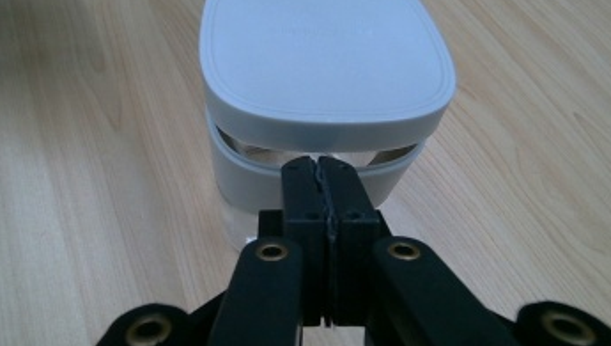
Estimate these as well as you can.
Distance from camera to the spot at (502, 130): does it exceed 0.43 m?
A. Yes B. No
B. No
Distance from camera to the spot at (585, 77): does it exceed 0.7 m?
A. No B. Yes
A. No
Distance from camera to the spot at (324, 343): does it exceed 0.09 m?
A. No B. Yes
B. Yes
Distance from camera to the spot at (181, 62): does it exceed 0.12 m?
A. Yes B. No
A. Yes
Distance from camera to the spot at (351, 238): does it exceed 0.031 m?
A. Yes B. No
A. Yes
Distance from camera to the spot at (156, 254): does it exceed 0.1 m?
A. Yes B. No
A. Yes
